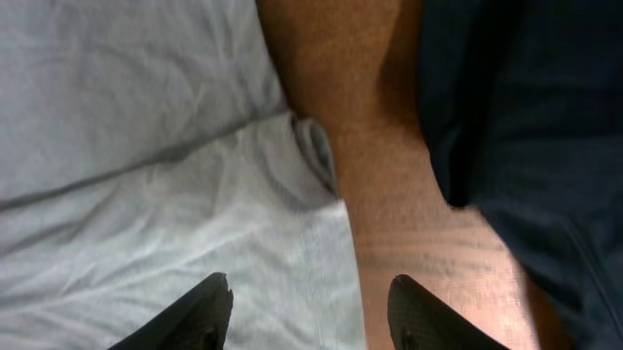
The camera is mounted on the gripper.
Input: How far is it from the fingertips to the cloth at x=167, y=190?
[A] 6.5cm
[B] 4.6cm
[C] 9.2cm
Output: [C] 9.2cm
